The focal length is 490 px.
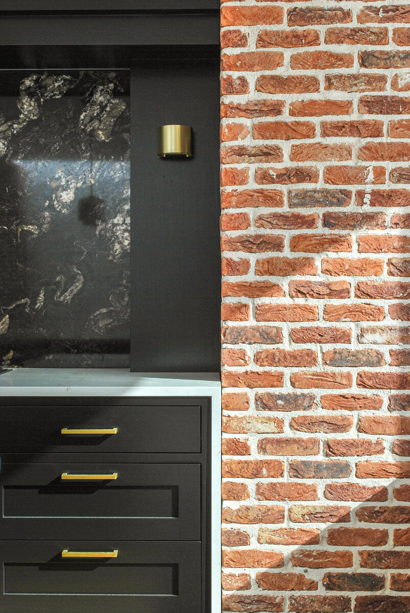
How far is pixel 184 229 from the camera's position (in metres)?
2.27

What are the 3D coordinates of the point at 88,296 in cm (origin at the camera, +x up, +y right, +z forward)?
(5, -61, 254)

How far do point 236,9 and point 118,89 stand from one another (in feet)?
2.89

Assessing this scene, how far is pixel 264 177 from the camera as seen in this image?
184cm

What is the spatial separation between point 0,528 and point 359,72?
2.22 metres

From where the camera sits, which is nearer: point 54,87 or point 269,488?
point 269,488

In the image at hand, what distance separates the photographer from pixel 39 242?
2.54 meters

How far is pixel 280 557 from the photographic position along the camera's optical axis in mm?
1860

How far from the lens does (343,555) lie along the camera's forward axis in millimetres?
1860

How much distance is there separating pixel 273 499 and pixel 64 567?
0.85 meters

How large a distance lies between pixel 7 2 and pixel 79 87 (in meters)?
0.51

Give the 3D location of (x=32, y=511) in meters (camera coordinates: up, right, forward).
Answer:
(-0.80, -0.67, 1.89)

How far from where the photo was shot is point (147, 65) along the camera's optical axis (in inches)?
88.2

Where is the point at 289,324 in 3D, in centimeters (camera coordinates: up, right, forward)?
(-7, 32, 186)

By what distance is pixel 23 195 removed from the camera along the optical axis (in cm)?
254

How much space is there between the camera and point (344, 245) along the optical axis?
1852mm

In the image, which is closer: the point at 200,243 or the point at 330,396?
the point at 330,396

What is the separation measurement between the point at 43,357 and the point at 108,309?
423 mm

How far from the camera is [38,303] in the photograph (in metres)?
2.55

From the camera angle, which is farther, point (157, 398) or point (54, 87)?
point (54, 87)

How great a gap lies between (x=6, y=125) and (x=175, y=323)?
4.52 feet
